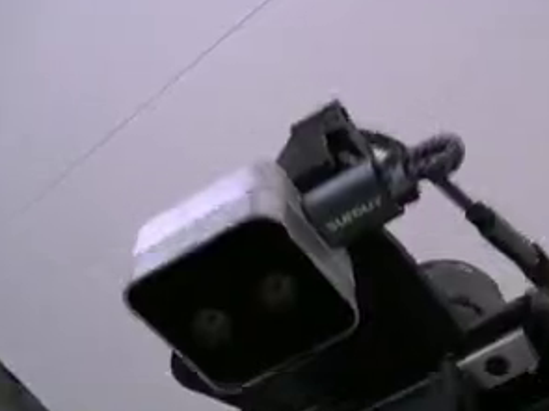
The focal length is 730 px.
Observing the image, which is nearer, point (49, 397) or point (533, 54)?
point (533, 54)

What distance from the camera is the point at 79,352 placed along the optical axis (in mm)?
889

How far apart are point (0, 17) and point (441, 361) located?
802 mm

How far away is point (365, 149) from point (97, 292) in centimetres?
74.6

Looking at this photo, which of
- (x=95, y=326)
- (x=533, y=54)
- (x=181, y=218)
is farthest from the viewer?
(x=95, y=326)

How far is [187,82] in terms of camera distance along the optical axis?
850 millimetres

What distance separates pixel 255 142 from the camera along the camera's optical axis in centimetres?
85.1

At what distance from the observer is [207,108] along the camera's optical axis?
851mm

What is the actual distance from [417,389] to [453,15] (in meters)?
0.725

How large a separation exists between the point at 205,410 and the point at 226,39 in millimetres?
433

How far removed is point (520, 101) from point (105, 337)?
0.558 m

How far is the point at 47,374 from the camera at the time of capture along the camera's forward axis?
0.894 metres

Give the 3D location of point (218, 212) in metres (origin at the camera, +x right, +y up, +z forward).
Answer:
(-0.012, -0.002, 0.165)

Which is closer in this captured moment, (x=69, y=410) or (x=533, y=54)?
(x=533, y=54)

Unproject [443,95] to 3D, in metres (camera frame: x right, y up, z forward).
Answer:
(0.196, 0.128, 0.831)

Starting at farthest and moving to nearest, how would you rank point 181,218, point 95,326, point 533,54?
point 95,326
point 533,54
point 181,218

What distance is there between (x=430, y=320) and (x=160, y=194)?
2.288ft

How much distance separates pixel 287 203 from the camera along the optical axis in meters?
0.164

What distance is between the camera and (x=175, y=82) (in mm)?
851

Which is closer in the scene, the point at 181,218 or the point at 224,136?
the point at 181,218

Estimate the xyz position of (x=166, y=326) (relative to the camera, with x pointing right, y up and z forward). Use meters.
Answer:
(-0.024, -0.027, 0.170)

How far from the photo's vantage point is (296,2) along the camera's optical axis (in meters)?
0.833

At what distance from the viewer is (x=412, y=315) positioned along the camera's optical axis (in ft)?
0.614
